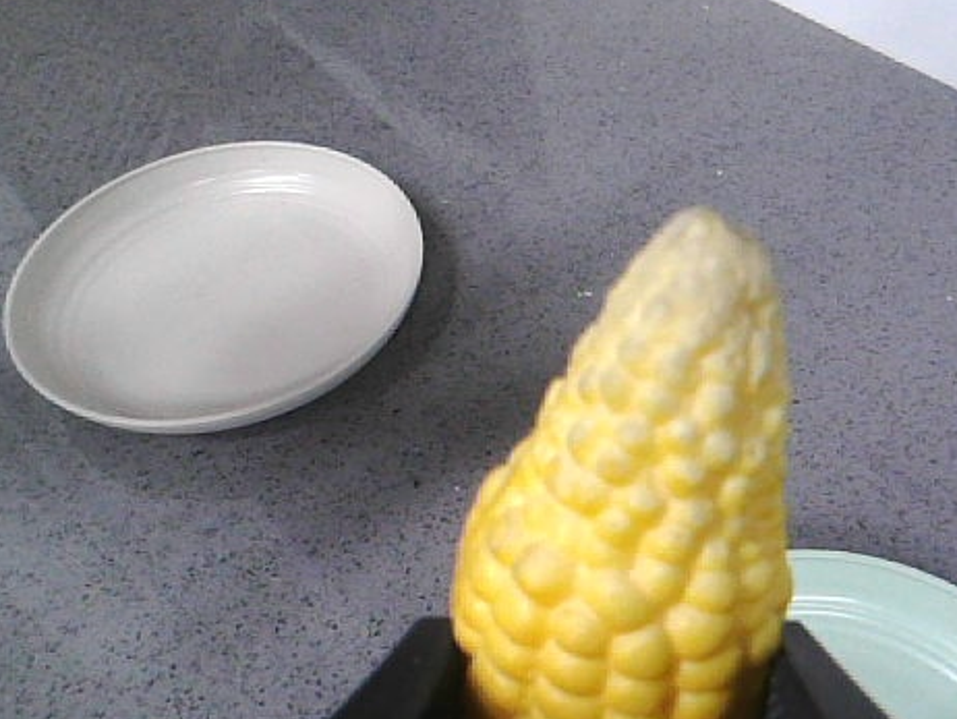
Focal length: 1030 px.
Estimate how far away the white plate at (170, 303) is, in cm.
48.6
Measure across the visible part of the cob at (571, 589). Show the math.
Real size ~ 3.5 cm
Opposite edges: (455, 580), (788, 606)
Apparent size = sqrt((788 - 455)**2 + (606 - 580)**2) = 334 px
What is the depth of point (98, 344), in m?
0.508
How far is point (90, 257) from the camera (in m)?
0.541
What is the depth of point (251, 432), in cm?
48.2
